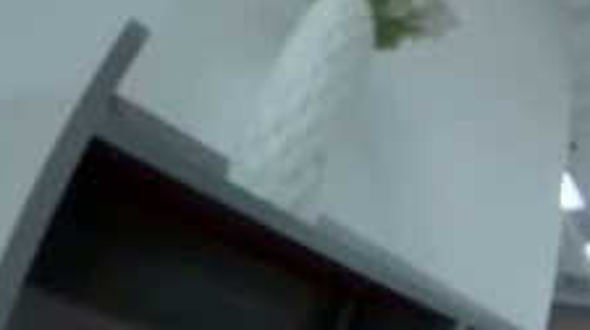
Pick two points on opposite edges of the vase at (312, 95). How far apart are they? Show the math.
Real size: about 5.9 cm
Endpoints: (263, 79), (347, 108)
Size in the image = sqrt((347 - 263)^2 + (108 - 79)^2) = 89 px
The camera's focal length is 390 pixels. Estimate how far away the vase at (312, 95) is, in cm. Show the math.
Depth = focal length * real size / size in the image = 390 * 5.9 / 89 = 25.9 cm
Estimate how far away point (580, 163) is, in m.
2.65
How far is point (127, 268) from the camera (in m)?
0.28
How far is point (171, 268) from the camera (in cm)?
30.2
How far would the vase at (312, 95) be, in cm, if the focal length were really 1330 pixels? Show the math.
Depth = focal length * real size / size in the image = 1330 * 5.9 / 89 = 88.2 cm
